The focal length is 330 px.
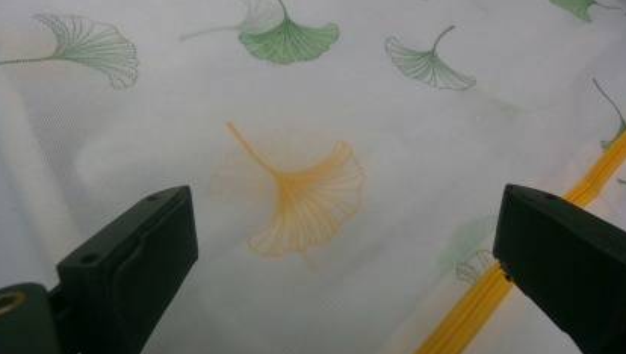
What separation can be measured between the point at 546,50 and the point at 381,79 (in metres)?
0.132

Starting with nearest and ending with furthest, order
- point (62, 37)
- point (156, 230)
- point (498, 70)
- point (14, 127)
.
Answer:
point (156, 230) < point (14, 127) < point (62, 37) < point (498, 70)

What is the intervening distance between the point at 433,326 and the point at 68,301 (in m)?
0.121

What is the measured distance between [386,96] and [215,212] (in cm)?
10.8

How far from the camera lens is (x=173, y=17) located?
6.85 inches

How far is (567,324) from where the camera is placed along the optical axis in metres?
0.070

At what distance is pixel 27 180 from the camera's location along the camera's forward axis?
12.5cm

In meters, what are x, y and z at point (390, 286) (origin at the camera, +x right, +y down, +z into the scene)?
(0.031, 0.044, 0.132)

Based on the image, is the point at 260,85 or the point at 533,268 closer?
the point at 533,268

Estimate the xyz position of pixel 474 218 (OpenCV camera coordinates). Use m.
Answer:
(0.075, 0.019, 0.153)

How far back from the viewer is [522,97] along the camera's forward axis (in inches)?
7.77

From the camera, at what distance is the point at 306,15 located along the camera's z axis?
0.193 meters

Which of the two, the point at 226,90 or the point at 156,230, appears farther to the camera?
the point at 226,90

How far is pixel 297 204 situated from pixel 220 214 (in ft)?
0.105

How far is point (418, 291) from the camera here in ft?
0.435

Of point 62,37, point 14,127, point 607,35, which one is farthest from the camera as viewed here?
point 607,35

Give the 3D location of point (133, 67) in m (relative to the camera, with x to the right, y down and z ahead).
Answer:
(-0.085, -0.052, 0.155)

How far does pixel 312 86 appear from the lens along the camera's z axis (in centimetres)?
17.1

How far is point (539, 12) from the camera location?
241 millimetres

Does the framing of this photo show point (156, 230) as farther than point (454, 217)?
No

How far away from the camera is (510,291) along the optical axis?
142 mm

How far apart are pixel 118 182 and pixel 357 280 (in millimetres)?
104
